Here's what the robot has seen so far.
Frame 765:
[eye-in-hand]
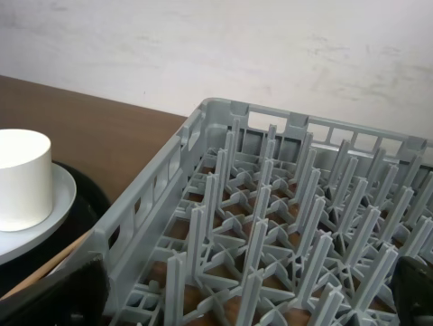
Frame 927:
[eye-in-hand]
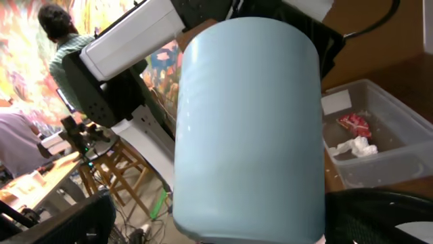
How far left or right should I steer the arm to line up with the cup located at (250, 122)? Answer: Roughly 0.013 m to the right.
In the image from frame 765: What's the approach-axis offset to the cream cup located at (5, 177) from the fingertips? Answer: The cream cup located at (5, 177): 0.152 m.
